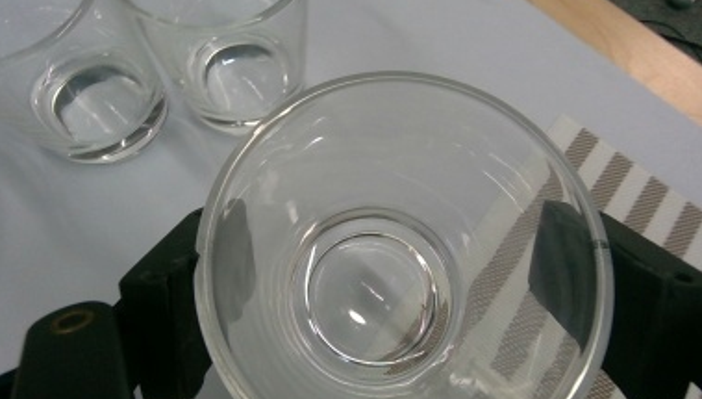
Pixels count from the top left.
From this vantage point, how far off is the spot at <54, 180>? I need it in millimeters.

The depth is 199 mm.

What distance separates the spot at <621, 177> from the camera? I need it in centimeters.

That's 22.1 cm.

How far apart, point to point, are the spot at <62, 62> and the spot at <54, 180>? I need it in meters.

approx 0.077 m

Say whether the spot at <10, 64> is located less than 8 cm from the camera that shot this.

no

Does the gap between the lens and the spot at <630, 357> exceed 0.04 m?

yes

